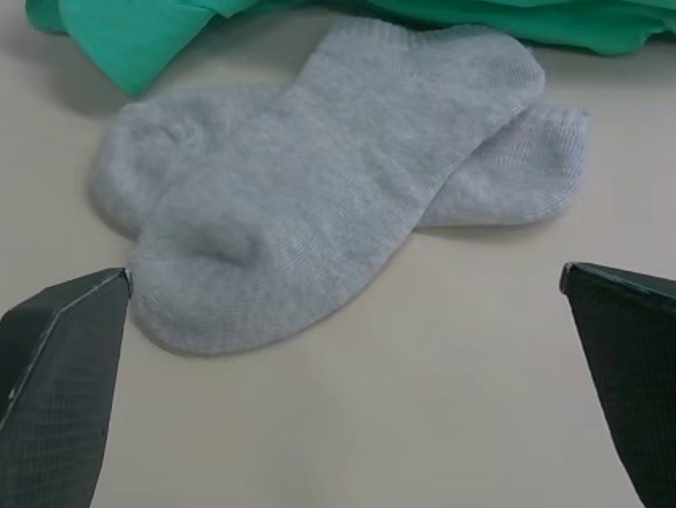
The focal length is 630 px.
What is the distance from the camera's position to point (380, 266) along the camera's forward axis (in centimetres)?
19.6

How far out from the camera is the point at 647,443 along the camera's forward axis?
0.083 meters

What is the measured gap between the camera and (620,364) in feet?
0.292

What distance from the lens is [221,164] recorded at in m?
0.218

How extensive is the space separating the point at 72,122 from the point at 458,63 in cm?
15.8

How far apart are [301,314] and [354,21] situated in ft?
0.501

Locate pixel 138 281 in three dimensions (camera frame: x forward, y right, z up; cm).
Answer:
(19.0, -6.2, -0.8)

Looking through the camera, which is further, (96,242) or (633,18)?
(633,18)

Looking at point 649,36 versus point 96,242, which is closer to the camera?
point 96,242

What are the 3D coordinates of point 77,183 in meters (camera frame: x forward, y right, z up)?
(0.222, -0.095, 0.026)

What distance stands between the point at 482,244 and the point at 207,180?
94mm

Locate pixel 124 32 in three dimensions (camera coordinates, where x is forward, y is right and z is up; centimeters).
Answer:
(25.4, -9.0, 9.3)

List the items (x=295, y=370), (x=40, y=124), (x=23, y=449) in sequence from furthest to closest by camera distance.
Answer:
(x=40, y=124), (x=295, y=370), (x=23, y=449)

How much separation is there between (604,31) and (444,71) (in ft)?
0.297

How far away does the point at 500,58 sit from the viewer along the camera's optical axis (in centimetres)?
25.5

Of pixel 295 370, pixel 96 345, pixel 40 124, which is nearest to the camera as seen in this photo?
pixel 96 345

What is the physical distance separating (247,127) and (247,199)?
0.040 meters

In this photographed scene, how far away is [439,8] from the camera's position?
0.280 meters

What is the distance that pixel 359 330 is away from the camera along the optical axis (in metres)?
0.187

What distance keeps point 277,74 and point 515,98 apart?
10.0 centimetres

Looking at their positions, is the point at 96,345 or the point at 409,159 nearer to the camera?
the point at 96,345

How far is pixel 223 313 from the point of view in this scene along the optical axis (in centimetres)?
18.6

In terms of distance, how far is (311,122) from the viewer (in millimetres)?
236
